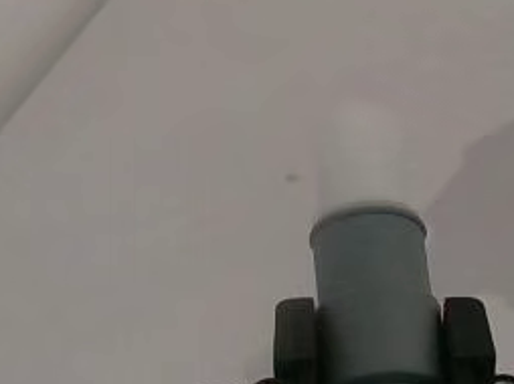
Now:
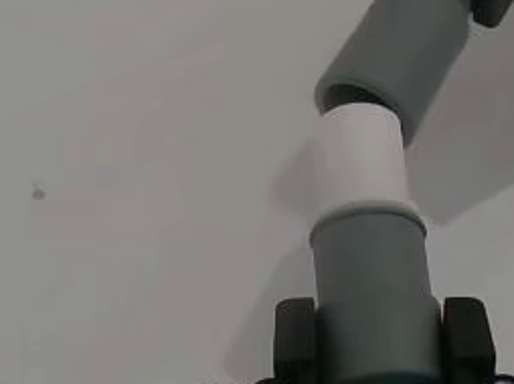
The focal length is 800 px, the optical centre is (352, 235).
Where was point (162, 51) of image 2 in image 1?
[437, 77]
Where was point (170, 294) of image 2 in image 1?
hidden
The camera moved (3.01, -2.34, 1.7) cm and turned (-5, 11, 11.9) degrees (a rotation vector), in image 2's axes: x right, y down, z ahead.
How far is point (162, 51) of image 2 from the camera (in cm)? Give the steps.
Same point in image 1: (437, 77)
Lens distortion: small
Corrected for the turn = (437, 77) rotated by (5, -11, -11.9) degrees = (241, 4)
Shift in x = 241 - 162 = 79 px
Pixels from centre = 241 - 352 = -111 px
Depth = (focal length × move right - pixels from centre × move ahead) / shift = (800 × 3.01 - (-111) × 1.7) / 79 = (2408 - (-188.7)) / 79 = 2596.7 / 79 = 32.9 cm
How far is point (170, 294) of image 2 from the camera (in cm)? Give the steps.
Same point in image 1: hidden, so can't triangulate
Depth ≈ 25.7 cm
